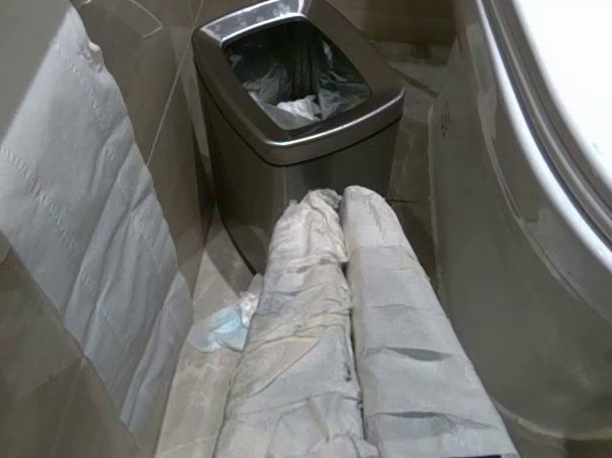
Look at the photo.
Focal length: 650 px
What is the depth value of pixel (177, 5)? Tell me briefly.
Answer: Roughly 0.680 metres.
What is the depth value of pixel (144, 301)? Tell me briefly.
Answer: Roughly 0.353 metres.
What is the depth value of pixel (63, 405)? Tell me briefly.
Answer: Roughly 0.486 metres.
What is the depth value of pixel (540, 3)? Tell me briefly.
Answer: Roughly 0.486 metres.
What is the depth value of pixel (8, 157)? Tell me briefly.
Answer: Roughly 0.222 metres.
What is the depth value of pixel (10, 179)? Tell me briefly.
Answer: Roughly 0.224 metres.
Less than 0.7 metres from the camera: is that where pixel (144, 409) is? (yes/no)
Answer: yes
